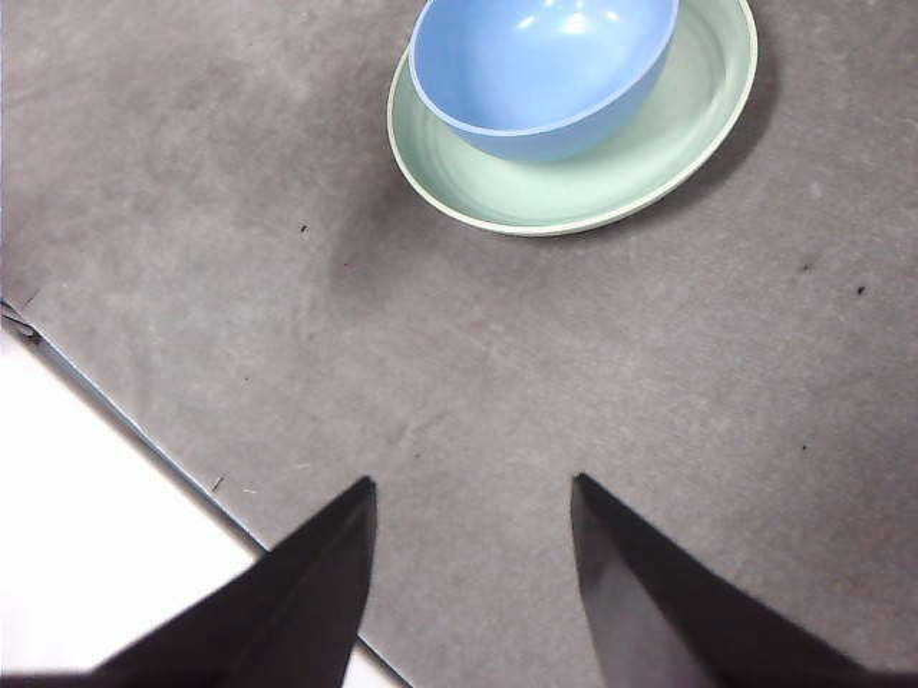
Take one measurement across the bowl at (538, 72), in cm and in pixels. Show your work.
Real size ≈ 12.0 cm
Edge pixels: (413, 80), (654, 80)
Size in pixels = 654 - 413 = 241 px
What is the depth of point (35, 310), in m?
0.442
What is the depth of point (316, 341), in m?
0.365
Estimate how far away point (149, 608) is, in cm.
33.4
